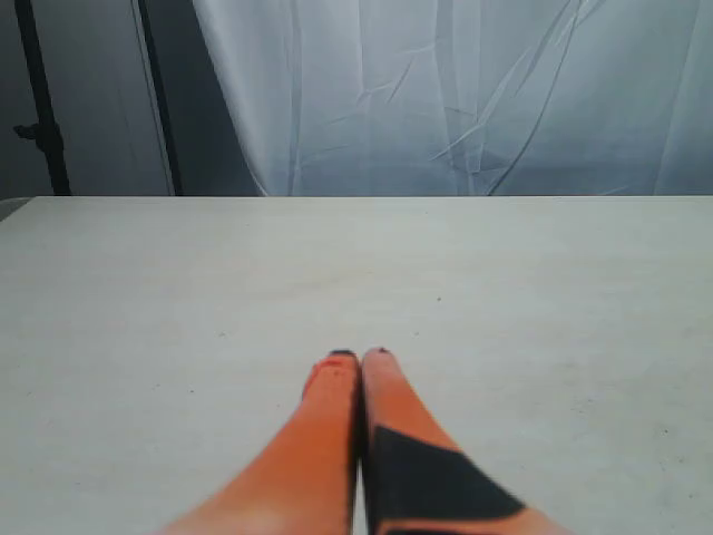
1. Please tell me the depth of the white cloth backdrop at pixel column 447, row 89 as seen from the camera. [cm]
71.9 centimeters.
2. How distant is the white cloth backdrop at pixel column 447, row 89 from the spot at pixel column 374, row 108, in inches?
3.8 inches.
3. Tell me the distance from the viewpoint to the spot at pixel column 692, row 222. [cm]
63.0 centimeters.
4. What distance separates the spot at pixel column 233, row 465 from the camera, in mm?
336 millimeters.
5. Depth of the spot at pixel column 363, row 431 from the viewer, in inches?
4.1 inches.
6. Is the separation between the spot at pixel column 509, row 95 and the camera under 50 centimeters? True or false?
False.
